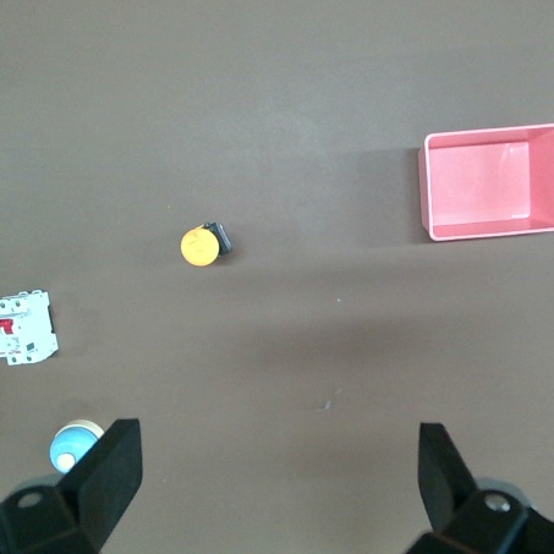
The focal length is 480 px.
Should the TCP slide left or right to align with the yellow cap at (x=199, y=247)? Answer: left
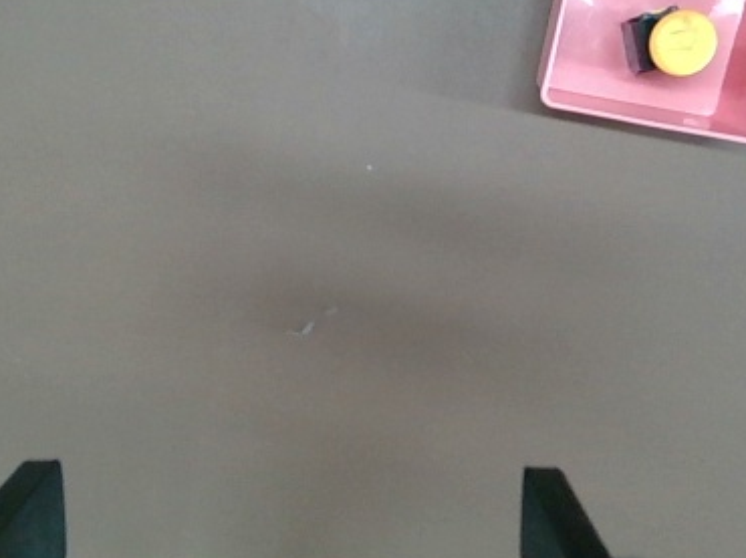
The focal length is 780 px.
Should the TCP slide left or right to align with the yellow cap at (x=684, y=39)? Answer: right
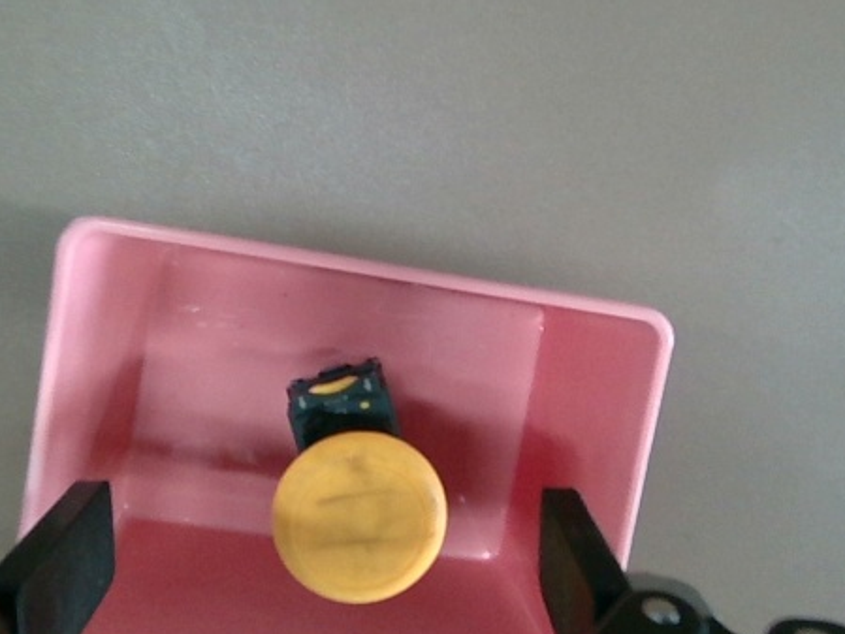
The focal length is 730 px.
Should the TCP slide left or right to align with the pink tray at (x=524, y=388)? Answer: right
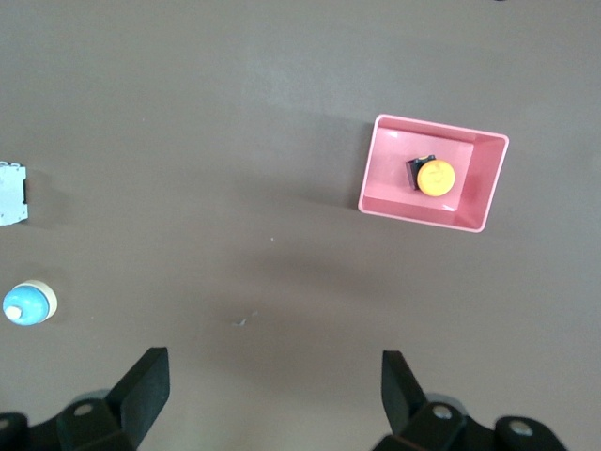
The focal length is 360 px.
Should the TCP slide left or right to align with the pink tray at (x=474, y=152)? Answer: right
